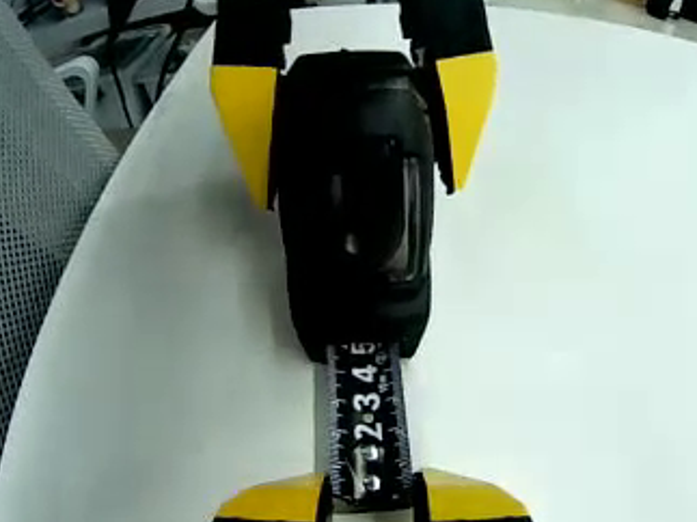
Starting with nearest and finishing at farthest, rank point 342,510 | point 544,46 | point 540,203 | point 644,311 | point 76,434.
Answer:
1. point 342,510
2. point 76,434
3. point 644,311
4. point 540,203
5. point 544,46

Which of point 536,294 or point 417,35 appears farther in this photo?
point 536,294

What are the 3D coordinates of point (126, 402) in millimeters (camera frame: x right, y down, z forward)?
(-80, 51, 146)

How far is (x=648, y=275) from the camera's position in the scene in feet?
0.583

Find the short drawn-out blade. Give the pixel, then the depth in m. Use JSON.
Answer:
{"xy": [367, 417], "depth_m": 0.127}

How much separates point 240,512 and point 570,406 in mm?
114

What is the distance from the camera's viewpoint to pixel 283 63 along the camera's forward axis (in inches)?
5.17

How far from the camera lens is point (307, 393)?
0.149 meters

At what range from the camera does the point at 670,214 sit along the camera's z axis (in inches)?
8.09

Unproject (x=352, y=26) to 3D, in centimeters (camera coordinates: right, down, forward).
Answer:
(0.3, -22.1, 39.3)

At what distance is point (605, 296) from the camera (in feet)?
0.561

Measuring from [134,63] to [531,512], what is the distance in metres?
1.404

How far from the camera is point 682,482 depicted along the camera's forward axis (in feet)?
0.373

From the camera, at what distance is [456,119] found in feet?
0.453

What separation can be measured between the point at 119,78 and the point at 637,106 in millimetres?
1206

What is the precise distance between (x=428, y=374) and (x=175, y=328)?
0.097 meters

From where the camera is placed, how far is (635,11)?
2.804 meters

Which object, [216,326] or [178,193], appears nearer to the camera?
[216,326]

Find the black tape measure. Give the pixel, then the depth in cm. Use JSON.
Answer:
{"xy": [354, 216], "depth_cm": 11.8}
